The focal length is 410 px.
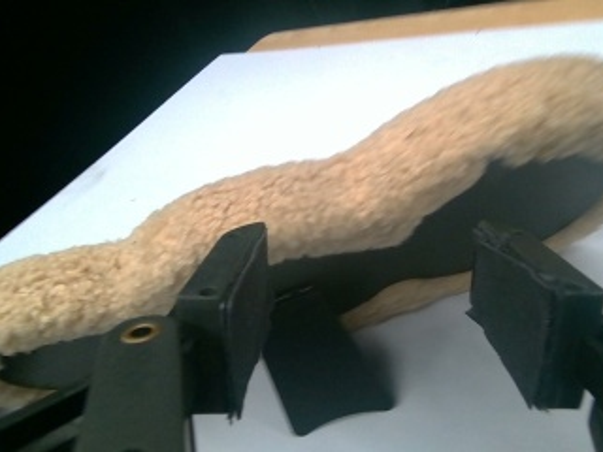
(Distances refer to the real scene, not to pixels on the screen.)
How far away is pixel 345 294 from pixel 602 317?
0.469 feet

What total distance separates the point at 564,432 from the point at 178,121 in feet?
1.584

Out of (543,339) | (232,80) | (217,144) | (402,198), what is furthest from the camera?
(232,80)

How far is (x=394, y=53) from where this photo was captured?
428mm

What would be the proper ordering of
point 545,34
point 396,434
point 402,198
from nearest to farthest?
1. point 402,198
2. point 396,434
3. point 545,34

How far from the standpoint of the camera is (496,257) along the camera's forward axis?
0.271 feet

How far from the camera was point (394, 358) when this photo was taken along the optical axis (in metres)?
0.203

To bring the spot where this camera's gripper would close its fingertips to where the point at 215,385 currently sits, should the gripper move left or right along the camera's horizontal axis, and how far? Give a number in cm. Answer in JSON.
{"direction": "left", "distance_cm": 3.3}

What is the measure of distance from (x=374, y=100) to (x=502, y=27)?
5.99 inches

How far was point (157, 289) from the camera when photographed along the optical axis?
0.478ft

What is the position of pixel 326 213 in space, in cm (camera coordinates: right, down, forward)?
(0.9, -0.4, 13.9)

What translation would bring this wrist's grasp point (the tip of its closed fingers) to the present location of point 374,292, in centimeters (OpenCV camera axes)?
(1.9, 2.8, 9.6)

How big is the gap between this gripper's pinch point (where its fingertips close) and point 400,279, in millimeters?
97

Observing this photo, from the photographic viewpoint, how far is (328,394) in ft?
0.643

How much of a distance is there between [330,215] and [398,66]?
320 millimetres

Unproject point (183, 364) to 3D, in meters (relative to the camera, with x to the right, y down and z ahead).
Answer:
(-0.017, 0.020, 0.062)

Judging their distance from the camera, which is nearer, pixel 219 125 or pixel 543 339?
pixel 543 339

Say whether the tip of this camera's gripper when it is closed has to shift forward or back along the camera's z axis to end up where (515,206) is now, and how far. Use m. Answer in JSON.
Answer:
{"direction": "forward", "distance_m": 0.043}

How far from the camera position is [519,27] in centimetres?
37.5

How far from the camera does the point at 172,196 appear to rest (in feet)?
1.288

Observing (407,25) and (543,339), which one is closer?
(543,339)

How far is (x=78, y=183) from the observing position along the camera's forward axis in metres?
0.491

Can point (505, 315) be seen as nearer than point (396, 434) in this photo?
Yes

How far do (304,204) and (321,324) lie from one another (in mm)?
80

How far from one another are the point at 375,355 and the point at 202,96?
1.415 feet

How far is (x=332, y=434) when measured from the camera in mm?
191

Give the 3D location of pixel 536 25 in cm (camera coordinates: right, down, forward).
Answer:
(22.1, -18.9, 36.5)
